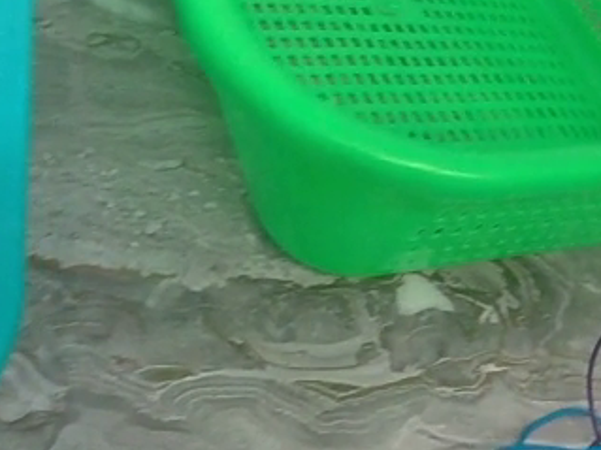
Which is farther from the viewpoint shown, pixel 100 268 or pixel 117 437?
pixel 100 268

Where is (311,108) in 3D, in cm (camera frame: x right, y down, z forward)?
(0.3, -2.6, 17.2)

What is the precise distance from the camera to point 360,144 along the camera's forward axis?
169 millimetres

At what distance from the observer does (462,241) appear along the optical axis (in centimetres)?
24.4

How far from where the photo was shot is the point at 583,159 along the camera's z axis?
0.184 m

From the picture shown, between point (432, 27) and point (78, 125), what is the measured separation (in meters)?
0.177

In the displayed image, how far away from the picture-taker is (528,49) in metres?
0.373

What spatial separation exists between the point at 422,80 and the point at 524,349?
13.8 cm

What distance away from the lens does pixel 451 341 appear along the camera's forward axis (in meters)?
0.257

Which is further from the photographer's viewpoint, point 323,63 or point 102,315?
point 323,63

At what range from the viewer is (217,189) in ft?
0.917

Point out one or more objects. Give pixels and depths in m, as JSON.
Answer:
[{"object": "green basket", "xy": [436, 215], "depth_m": 0.217}]

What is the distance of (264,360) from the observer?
24.0 centimetres

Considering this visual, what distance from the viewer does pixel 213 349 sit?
23.9 cm

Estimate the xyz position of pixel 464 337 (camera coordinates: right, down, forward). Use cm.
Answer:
(5.9, 4.1, 26.0)

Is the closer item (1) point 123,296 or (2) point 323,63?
(1) point 123,296

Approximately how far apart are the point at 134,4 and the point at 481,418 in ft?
0.735

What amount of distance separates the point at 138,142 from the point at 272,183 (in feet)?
0.254
